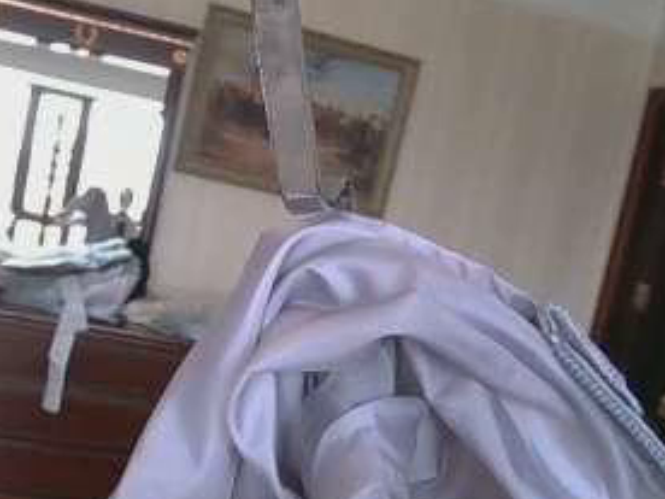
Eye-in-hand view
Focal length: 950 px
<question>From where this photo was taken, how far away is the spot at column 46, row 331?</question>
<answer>That's 2948 mm.</answer>
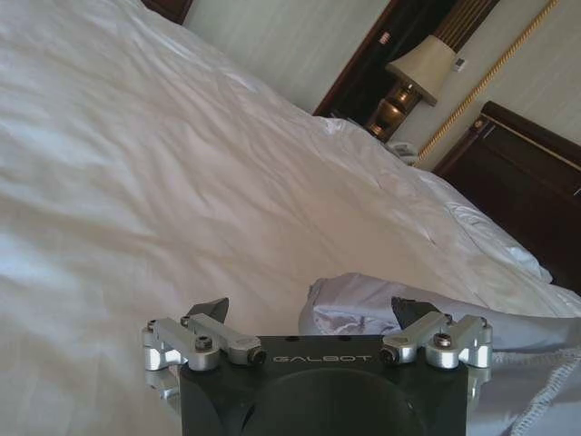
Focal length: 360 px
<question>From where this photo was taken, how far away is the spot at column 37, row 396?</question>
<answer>That's 179 mm.</answer>
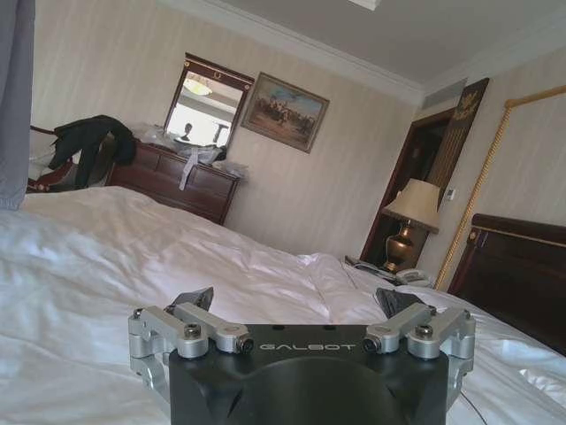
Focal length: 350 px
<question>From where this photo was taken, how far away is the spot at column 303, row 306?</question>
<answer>That's 1006 mm.</answer>
